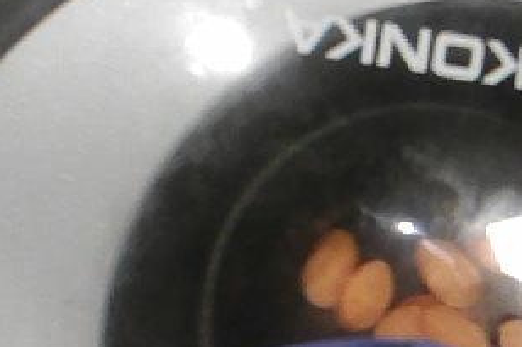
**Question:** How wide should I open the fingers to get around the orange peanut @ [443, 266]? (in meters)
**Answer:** Probably around 0.016 m.

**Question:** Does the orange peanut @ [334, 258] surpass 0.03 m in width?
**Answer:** No.

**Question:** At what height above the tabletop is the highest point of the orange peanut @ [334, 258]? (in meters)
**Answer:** It reaches 0.019 m.

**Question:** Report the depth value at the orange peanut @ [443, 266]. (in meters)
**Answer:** That's 0.262 m.

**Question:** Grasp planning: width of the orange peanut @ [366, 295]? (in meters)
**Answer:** Just about 0.017 m.

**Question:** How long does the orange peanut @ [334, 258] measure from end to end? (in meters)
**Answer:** It comes to about 0.025 m.

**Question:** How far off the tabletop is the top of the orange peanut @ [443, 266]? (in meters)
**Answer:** Its top is 0.031 m up.

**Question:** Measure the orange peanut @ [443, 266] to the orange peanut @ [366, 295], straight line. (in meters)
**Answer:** 0.027 m or so.

